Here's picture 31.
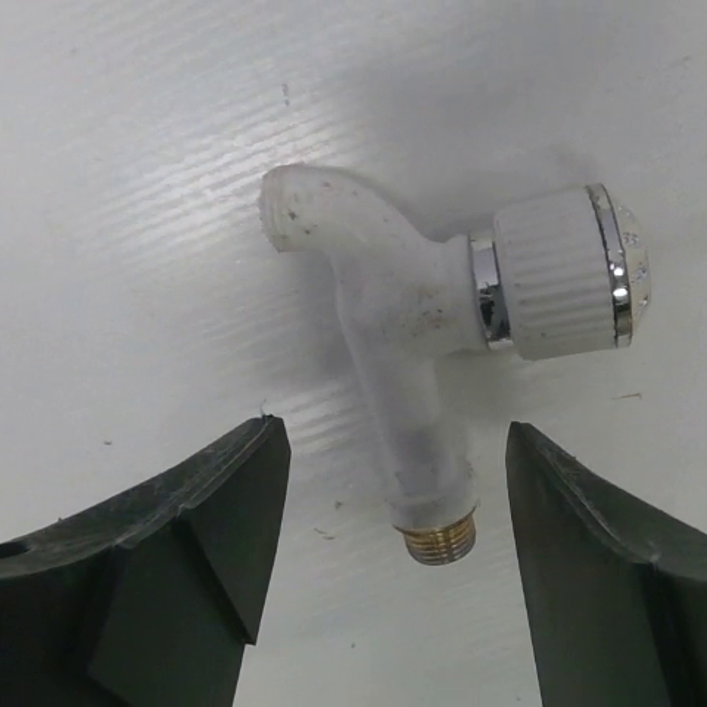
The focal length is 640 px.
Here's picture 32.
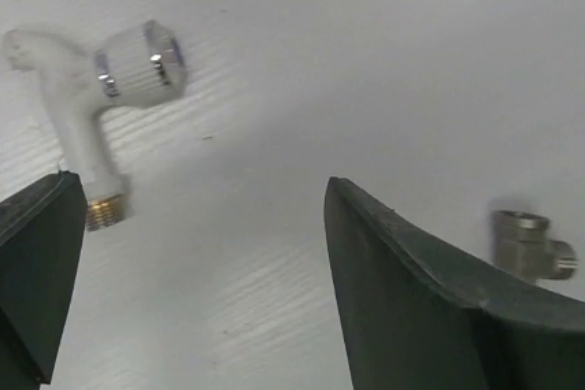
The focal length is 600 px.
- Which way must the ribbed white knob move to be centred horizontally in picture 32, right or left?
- right
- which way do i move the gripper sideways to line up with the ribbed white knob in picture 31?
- right
